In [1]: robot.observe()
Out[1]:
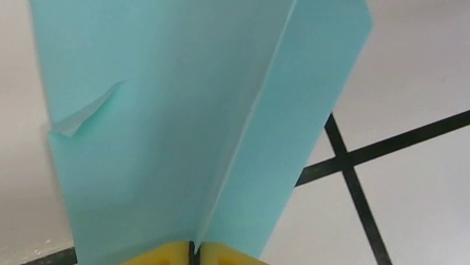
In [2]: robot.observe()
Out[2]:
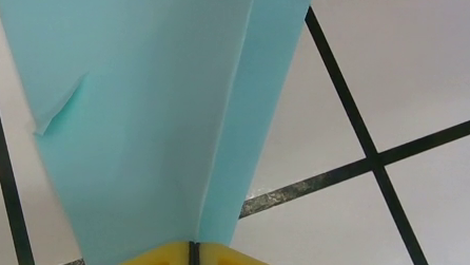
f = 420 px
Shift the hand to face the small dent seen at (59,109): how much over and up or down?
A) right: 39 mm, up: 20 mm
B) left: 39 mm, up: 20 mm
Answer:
B
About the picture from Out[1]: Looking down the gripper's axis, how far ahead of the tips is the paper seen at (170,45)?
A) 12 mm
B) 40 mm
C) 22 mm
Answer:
B
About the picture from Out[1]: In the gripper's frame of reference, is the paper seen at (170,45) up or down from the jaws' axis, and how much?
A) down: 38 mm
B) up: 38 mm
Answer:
B
